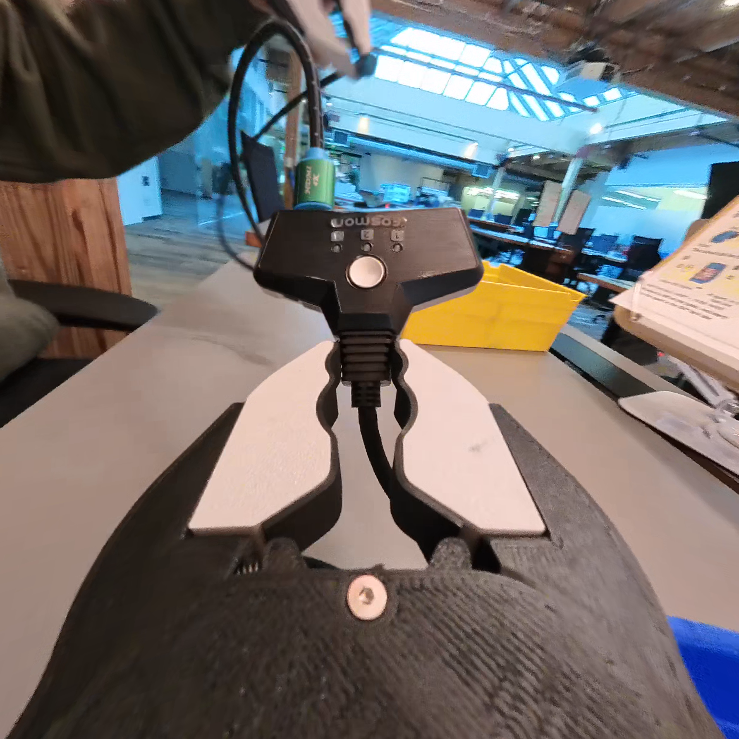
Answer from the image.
- Need depth of the spot at <666, 586> from the camera. Use mm. Say it as you would aloud.
- Two hundred five millimetres
- Need depth of the spot at <181, 280> from the camera. Use mm. Say it as you would aloud.
- Two thousand six hundred eighty-eight millimetres
- Need depth of the spot at <107, 267> from the camera. Use mm. Say it as you would aloud.
- Eight hundred seven millimetres
- Need depth of the spot at <292, 87> from the camera. Use mm. Say it as you would aloud.
- Four thousand four hundred seventy-three millimetres
- Need depth of the spot at <211, 322> from the camera. Use mm. Say it as you would aloud.
- Four hundred ten millimetres
